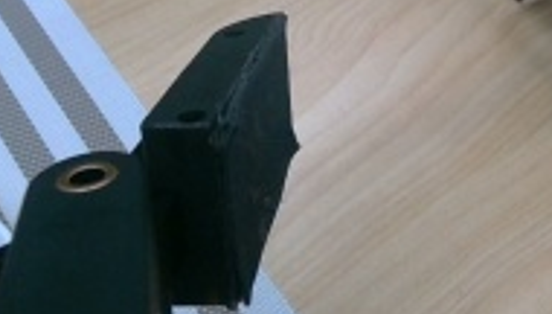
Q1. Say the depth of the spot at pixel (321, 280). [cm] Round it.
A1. 23 cm.

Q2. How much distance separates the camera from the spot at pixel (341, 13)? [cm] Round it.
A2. It's about 30 cm away.

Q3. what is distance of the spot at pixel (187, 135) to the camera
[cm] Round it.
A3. The camera is 8 cm from the spot at pixel (187, 135).

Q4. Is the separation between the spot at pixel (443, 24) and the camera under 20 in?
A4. yes

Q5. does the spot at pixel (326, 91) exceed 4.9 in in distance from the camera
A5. yes

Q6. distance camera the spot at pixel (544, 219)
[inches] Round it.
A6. About 10 in from the camera.

